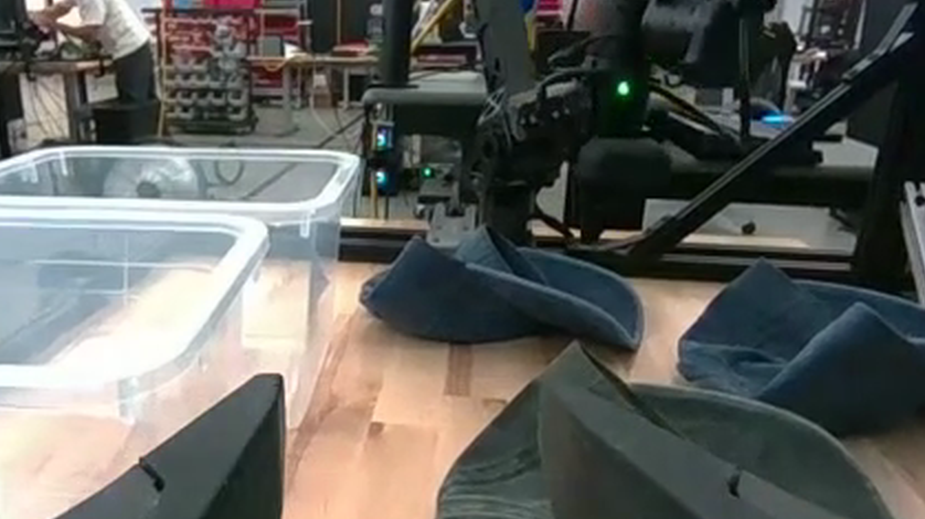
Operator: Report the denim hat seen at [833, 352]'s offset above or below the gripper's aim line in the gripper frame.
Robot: down: 0.104 m
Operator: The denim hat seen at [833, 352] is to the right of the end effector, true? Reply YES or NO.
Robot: YES
